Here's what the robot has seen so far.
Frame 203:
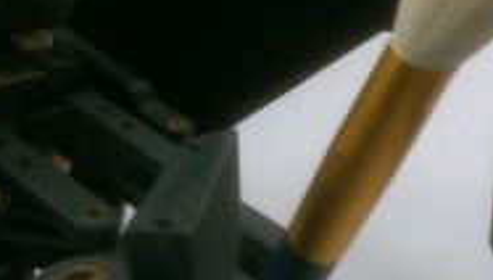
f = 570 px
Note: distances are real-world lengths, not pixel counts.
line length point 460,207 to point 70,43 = 23 cm.
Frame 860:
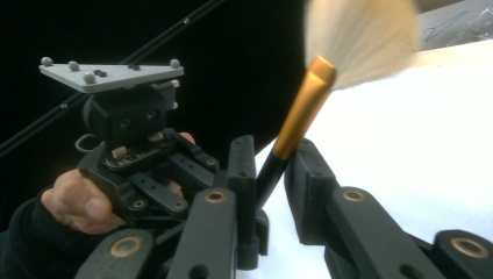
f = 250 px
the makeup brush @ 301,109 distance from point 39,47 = 131 cm.
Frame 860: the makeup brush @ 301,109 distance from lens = 8 cm.
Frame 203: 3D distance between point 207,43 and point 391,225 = 90 cm.
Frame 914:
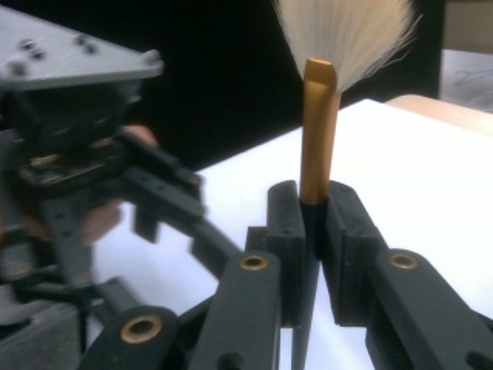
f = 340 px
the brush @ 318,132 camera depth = 8 cm.
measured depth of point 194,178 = 20 cm.
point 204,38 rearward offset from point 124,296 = 77 cm.
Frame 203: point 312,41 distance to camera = 133 cm.
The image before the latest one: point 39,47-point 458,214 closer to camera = Point 458,214.
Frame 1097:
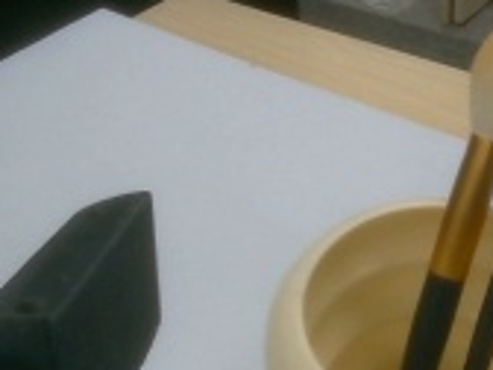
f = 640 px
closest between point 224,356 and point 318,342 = Point 318,342.
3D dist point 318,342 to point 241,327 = 9 cm.
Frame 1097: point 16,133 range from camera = 47 cm.
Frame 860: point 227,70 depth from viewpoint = 120 cm.
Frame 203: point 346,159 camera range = 8 cm.
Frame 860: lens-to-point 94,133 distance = 17 cm.
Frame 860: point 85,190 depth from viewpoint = 16 cm.
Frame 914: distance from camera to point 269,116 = 107 cm.
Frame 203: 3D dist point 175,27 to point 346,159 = 109 cm.
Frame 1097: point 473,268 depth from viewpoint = 22 cm.
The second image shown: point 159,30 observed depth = 113 cm.
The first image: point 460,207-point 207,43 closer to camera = Point 460,207.
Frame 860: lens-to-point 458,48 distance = 43 cm.
